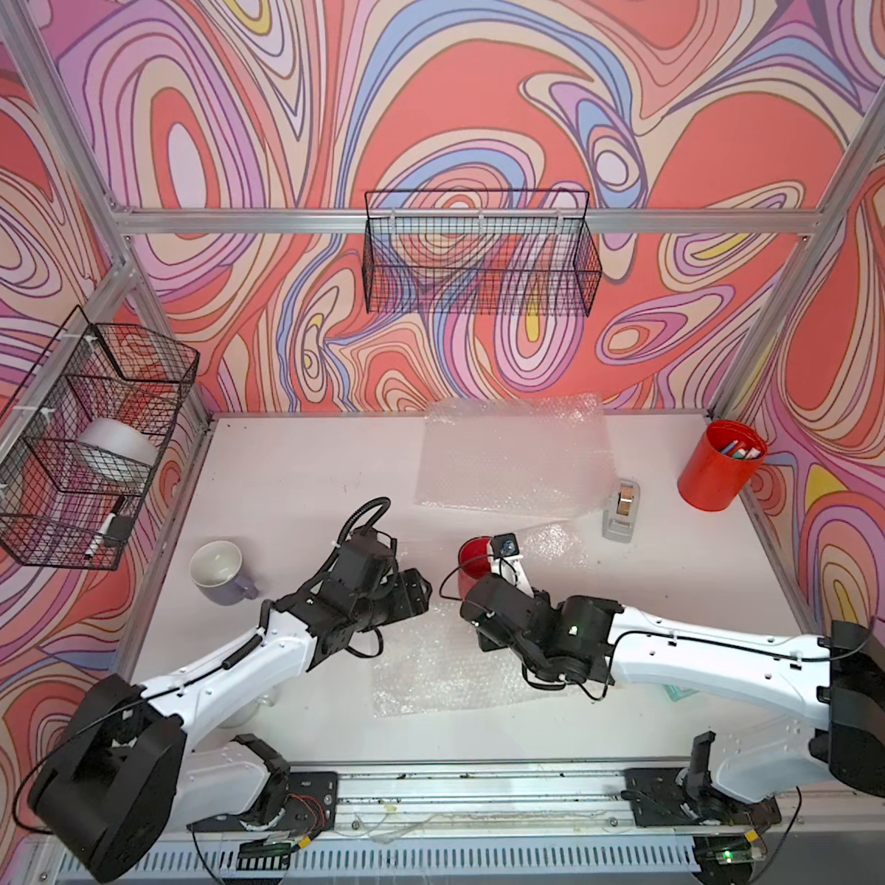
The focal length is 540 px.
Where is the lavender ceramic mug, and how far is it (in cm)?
(222, 582), 87.3 cm
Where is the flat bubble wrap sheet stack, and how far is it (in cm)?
(553, 450), 114.7 cm
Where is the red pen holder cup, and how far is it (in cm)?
(717, 474), 98.8 cm
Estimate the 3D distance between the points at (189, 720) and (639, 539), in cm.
83.0
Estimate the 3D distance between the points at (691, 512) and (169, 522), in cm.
104.4
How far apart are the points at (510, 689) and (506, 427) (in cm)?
56.4
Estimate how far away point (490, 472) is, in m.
1.118
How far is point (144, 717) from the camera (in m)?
0.450
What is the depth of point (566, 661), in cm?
54.4
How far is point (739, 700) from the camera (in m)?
0.481
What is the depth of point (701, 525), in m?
1.043
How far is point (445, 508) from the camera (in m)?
1.055
